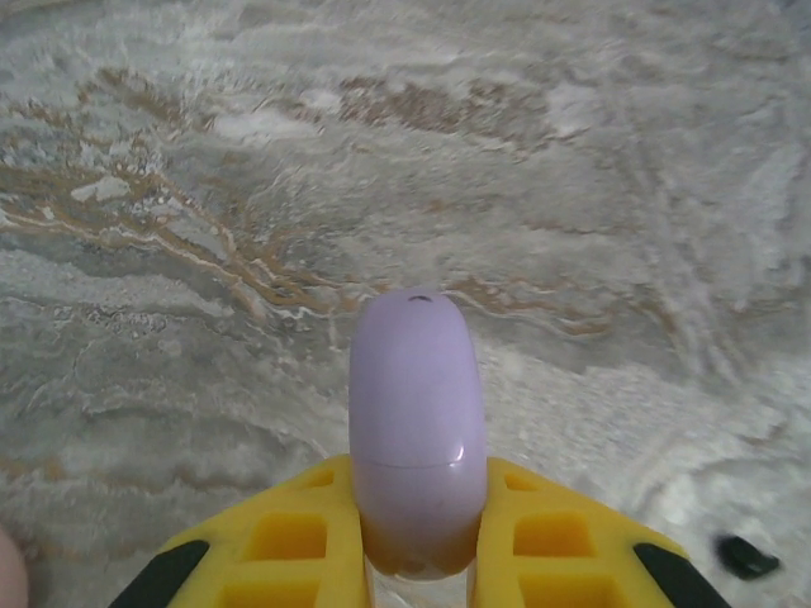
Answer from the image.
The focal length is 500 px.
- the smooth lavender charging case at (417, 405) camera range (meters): 0.067
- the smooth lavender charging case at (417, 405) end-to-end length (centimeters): 4.3
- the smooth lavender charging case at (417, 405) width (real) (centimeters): 1.9
